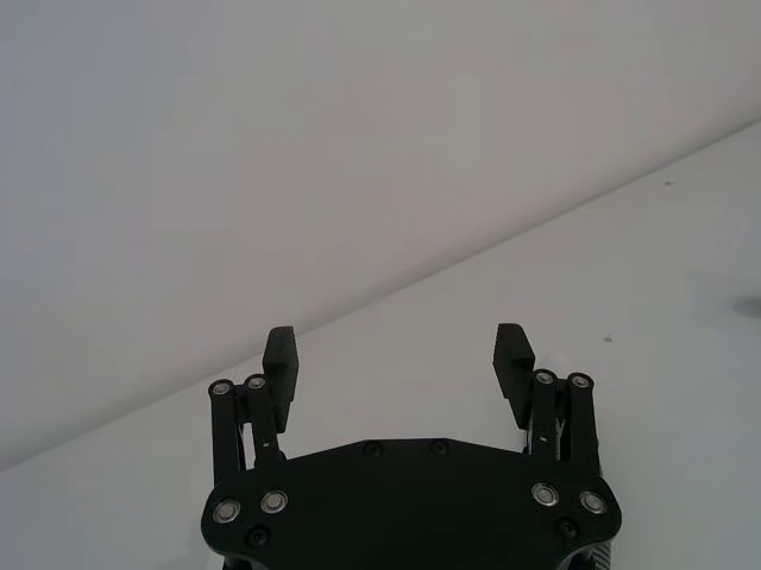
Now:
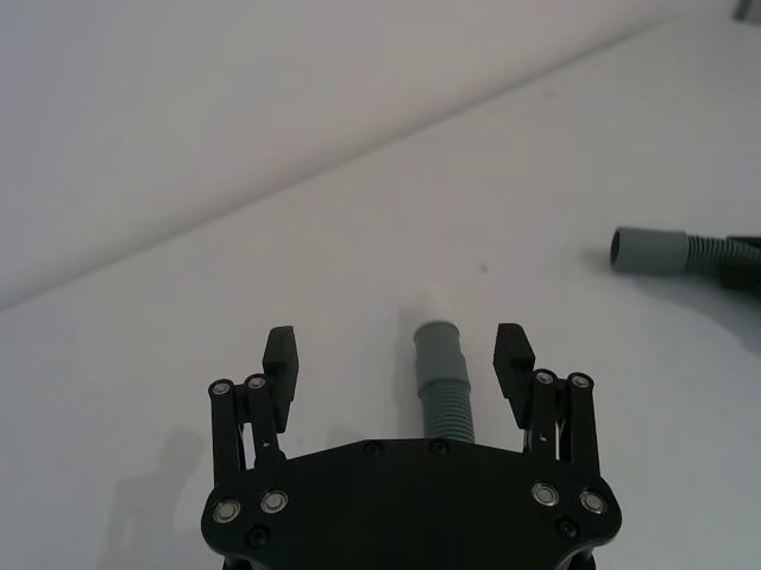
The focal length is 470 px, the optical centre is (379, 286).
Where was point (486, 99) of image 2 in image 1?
[599, 197]
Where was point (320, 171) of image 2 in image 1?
[448, 268]
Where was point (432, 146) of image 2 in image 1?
[548, 240]
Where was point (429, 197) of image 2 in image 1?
[548, 281]
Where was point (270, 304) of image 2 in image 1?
[408, 371]
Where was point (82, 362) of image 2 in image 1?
hidden
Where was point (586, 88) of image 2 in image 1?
[704, 176]
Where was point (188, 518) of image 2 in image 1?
hidden
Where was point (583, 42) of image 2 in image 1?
[694, 137]
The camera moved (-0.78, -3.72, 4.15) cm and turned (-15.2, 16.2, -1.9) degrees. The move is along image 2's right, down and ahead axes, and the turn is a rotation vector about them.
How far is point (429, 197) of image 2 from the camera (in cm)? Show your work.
In image 1: (548, 281)
Lens distortion: small
With the camera's turn undone = (548, 281) rotated by (15.2, -16.2, 1.9) degrees = (413, 160)
Shift in y = 160 - 197 = -37 px
Pixels from centre = 160 - 286 = -126 px
Depth = (focal length * move down - pixels from centre * move ahead) / shift = (470 * (-3.72) - (-126) * 4.15) / (-37) = (-1748.4 - (-522.9)) / (-37) = -1225.5 / (-37) = 33.1 cm
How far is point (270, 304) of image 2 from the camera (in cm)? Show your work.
In image 1: (408, 371)
Lens distortion: small
With the camera's turn undone = (408, 371) rotated by (15.2, -16.2, 1.9) degrees = (272, 244)
Shift in y = 244 - 304 = -60 px
Pixels from centre = 244 - 286 = -42 px
Depth = (focal length * move down - pixels from centre * move ahead) / shift = (470 * (-3.72) - (-42) * 4.15) / (-60) = (-1748.4 - (-174.3)) / (-60) = -1574.1 / (-60) = 26.2 cm
